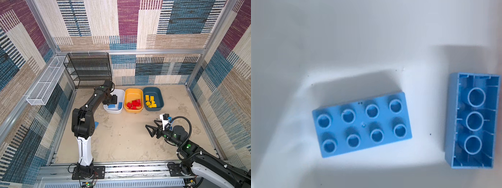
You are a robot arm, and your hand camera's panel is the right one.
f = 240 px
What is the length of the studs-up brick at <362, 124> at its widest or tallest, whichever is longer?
2.5in
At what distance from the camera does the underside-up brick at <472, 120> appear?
7.0in
